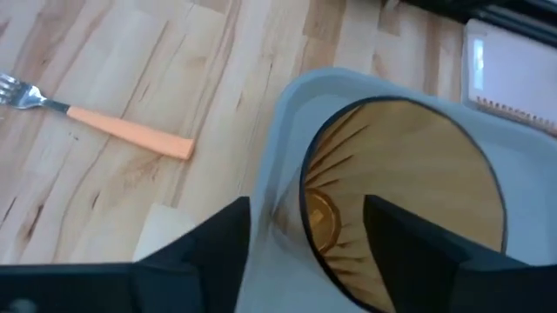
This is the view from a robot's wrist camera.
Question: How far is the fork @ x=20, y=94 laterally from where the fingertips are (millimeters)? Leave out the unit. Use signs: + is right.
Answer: -241

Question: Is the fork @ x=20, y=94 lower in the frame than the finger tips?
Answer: no

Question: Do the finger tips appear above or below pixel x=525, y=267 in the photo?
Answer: above

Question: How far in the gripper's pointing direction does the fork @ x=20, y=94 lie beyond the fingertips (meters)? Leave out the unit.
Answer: 0.153

